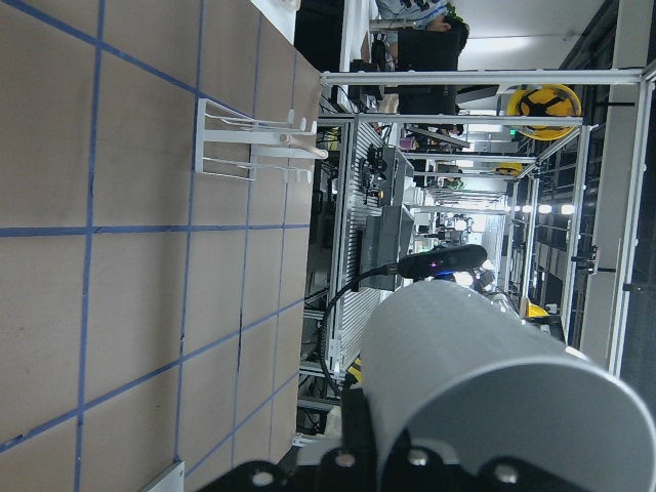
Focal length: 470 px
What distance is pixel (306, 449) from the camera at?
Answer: The camera is separated from pixel (306, 449) by 0.126 m.
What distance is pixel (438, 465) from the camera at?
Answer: The camera is separated from pixel (438, 465) by 0.110 m.
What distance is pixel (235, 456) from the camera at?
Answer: The camera is separated from pixel (235, 456) by 1.137 m.
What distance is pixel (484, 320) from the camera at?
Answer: The camera is separated from pixel (484, 320) by 0.152 m.
